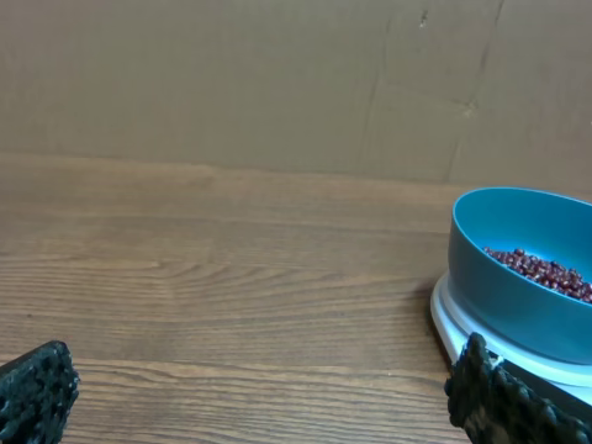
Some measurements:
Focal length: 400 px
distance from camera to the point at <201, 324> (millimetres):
326
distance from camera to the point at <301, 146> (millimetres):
615
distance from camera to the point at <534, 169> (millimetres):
663
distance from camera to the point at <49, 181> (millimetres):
510
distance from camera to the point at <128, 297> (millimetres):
342
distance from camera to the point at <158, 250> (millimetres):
407
